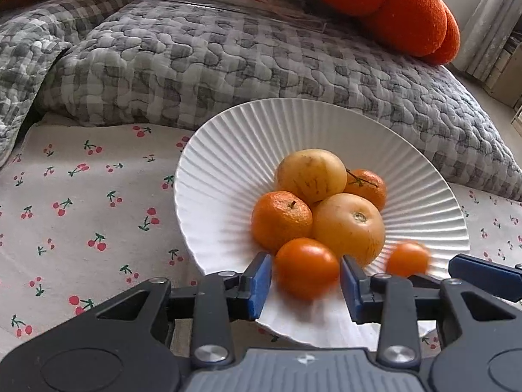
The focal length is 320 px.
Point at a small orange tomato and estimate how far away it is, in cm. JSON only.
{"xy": [307, 266], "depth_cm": 16.6}
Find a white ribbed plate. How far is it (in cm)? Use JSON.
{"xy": [229, 160], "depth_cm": 21.8}
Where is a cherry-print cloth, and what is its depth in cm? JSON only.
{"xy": [80, 219], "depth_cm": 18.0}
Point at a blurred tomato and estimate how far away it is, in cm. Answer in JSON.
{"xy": [407, 258], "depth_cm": 18.1}
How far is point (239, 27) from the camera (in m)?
0.292
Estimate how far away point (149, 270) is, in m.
0.177
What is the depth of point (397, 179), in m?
0.263
